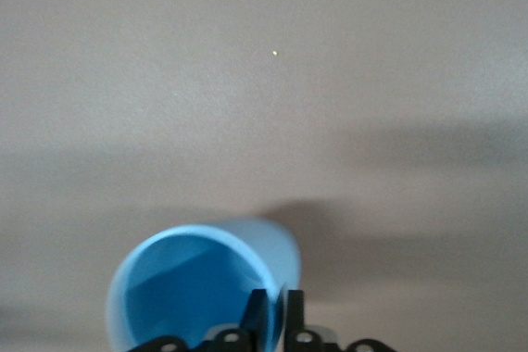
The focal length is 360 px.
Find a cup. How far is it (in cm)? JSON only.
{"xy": [186, 282], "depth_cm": 20.2}
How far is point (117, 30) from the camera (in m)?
0.246
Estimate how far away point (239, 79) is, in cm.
24.5
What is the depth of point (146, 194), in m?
0.266
